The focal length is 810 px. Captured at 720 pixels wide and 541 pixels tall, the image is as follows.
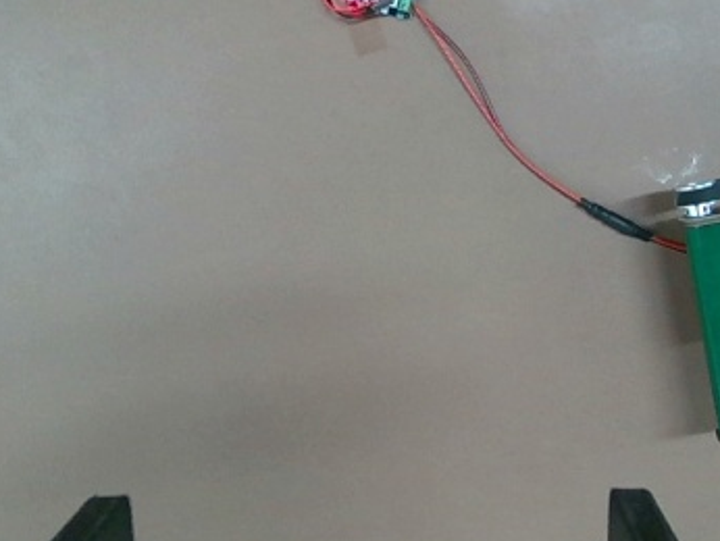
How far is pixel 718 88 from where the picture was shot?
56.0 cm

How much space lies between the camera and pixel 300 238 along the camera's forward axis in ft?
2.059

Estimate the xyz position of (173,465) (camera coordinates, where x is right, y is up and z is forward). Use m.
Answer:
(-0.149, -0.156, 0.679)

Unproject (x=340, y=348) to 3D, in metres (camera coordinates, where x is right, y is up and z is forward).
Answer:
(-0.014, -0.060, 0.640)

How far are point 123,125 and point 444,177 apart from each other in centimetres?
25.1

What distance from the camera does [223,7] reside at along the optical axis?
1.977ft

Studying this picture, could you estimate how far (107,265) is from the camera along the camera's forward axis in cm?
65.5

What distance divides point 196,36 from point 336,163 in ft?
0.468

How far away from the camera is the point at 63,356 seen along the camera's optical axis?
0.676 m

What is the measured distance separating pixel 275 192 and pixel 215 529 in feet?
0.924

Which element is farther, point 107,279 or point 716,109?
point 107,279

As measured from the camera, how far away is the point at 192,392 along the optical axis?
665 millimetres

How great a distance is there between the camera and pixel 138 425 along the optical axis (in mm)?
677

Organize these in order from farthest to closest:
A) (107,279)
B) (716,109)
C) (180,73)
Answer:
1. (107,279)
2. (180,73)
3. (716,109)

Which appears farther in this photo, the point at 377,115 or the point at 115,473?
the point at 115,473

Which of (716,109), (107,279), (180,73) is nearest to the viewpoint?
(716,109)

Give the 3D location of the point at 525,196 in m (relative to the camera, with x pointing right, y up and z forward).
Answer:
(0.125, 0.056, 0.596)

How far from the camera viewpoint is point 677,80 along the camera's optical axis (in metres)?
0.563

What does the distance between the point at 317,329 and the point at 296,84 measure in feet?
0.623

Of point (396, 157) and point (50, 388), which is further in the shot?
point (50, 388)

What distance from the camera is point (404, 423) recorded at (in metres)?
0.644

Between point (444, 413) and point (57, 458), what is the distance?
32.0 centimetres

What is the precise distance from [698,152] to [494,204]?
0.509ft
